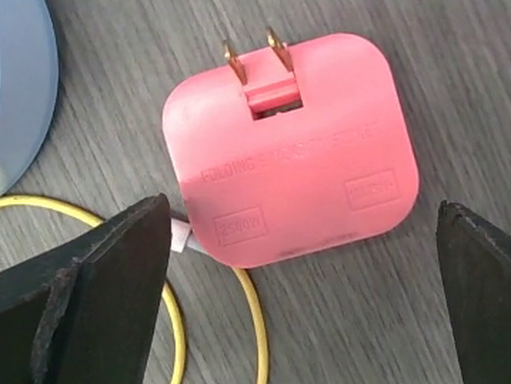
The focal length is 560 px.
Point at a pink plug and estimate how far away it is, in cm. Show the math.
Location: (289, 149)
Opposite edges: (175, 169), (401, 111)
Span in the image = sqrt((401 - 175)^2 + (169 - 111)^2) = 233 px
Real span: about 6.3 cm
Depth = focal length * real span / span in the image = 560 * 6.3 / 233 = 15.1 cm
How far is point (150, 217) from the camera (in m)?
0.13
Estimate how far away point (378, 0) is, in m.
0.16
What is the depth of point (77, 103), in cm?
17.0
